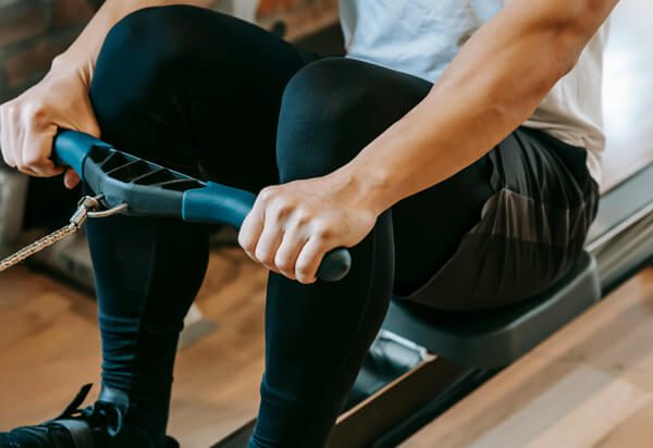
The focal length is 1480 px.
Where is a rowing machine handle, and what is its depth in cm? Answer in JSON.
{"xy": [194, 200], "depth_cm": 162.1}
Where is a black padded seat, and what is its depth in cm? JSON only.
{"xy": [496, 324], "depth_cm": 205.1}
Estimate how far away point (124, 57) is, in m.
1.89
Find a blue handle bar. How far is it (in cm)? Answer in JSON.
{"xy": [165, 196], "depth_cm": 164.5}
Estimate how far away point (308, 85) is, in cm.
177.4
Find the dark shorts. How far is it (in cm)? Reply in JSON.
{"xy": [519, 225], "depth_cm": 191.4}
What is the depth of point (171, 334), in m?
1.97
